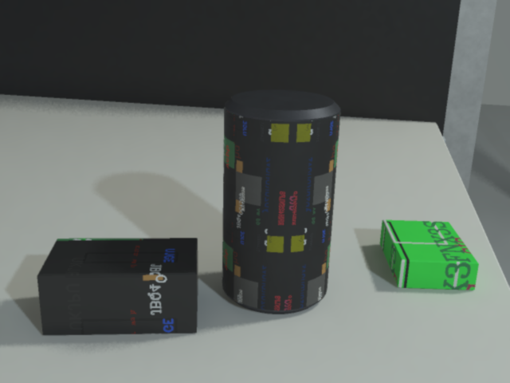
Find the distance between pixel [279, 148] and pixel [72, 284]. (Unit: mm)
~131 mm
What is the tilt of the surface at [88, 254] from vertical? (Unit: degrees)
~90 degrees
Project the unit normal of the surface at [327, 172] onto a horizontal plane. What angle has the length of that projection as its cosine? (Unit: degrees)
~0 degrees
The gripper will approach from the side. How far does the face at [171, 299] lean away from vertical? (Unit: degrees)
~0 degrees
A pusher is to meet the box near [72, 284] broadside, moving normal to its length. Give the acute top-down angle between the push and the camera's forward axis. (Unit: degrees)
~4 degrees
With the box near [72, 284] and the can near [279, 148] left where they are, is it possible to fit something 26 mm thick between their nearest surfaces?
no
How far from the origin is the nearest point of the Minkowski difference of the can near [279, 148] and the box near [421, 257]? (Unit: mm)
~47 mm
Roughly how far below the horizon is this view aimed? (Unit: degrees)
~20 degrees
